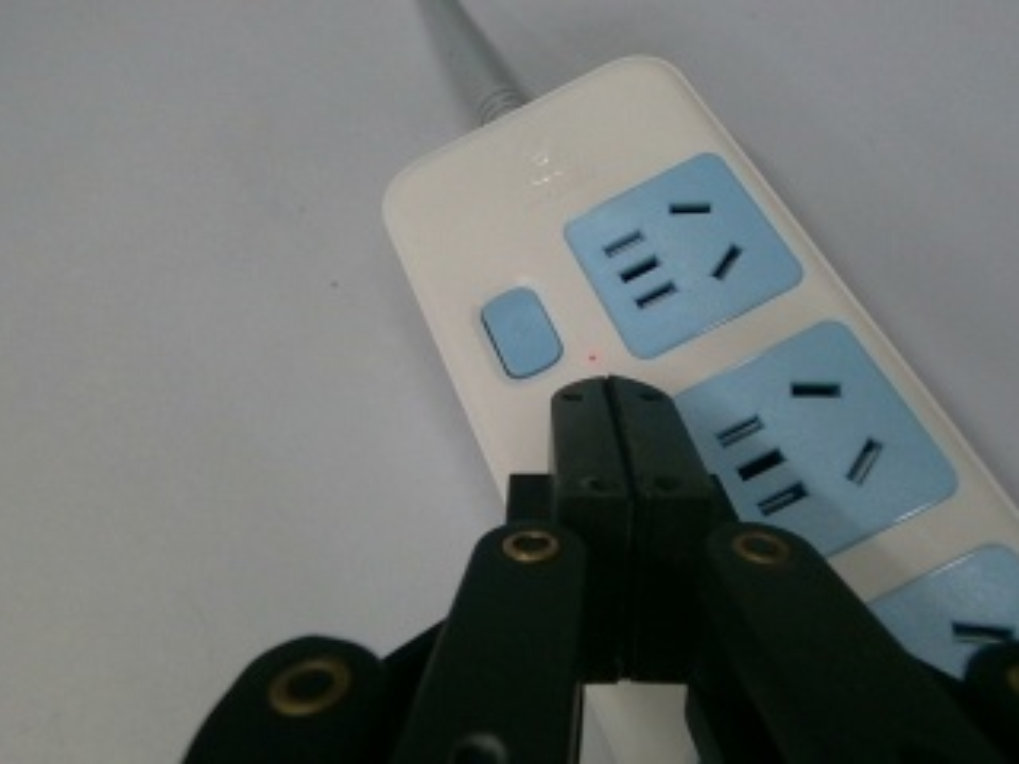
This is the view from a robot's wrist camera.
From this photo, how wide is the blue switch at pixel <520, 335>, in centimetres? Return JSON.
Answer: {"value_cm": 1.1}
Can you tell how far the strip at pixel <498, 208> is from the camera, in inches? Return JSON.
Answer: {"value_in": 5.5}
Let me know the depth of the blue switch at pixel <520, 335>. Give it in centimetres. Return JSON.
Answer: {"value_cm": 12.8}
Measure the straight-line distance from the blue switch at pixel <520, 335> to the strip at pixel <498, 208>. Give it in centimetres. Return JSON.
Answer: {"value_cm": 2.9}
